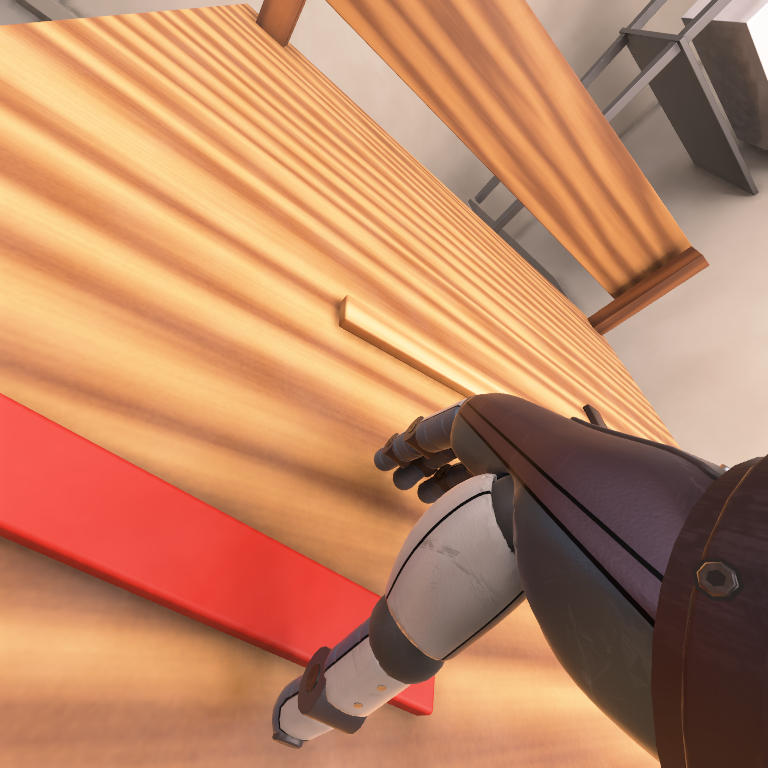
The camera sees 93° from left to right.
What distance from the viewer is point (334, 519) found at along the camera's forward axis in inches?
6.52

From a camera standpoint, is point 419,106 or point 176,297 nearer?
point 176,297

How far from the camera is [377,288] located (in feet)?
1.074

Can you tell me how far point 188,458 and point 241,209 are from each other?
0.198m

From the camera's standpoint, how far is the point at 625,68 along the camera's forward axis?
175.8 centimetres

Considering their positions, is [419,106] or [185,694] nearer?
[185,694]

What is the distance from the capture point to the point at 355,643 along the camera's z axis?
8.6 cm

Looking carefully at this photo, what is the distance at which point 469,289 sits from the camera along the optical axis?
0.508 m

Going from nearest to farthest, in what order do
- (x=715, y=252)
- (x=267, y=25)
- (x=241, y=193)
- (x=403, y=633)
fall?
(x=403, y=633) → (x=241, y=193) → (x=267, y=25) → (x=715, y=252)

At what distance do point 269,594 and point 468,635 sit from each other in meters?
0.078

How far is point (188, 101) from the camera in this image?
0.990ft

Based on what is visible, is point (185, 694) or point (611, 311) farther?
point (611, 311)

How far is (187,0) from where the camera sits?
1551 mm

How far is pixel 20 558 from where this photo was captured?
9.8 cm

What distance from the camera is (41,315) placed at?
0.136 m

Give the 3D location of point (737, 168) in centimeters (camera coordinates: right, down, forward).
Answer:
(124.2, -75.7, 126.8)

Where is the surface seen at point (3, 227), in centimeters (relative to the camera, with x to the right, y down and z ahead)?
(-15.4, -6.3, 14.6)

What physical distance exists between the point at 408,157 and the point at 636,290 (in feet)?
2.479

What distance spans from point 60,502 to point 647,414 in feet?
3.382

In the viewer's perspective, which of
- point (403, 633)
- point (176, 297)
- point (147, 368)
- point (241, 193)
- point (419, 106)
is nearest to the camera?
point (403, 633)

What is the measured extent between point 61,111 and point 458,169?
2.232m

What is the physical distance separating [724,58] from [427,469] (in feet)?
5.861

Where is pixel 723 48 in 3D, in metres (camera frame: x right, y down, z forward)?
(1.045, -1.033, 1.111)
